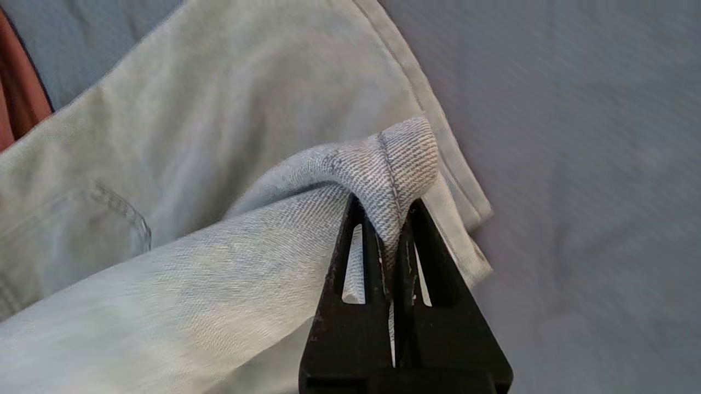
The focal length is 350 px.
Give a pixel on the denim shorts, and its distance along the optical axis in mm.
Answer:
[165, 164], 281 mm

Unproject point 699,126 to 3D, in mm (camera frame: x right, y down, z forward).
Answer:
(250, -54, 249)

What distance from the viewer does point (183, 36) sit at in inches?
11.13

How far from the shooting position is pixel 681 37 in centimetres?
24.9

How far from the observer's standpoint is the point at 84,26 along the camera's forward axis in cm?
29.3

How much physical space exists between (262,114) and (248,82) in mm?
28

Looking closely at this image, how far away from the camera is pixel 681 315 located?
25.9cm

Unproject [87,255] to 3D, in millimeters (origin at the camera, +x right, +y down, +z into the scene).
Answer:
(-215, 45, 283)

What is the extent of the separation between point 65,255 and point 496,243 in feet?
1.14

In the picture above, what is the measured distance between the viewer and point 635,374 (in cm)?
26.8

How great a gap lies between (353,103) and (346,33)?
0.06 metres

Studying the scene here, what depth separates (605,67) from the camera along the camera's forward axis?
26.3 cm

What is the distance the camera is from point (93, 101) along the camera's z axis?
0.29 meters

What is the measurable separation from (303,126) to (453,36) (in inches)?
5.40

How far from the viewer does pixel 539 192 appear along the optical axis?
272 millimetres
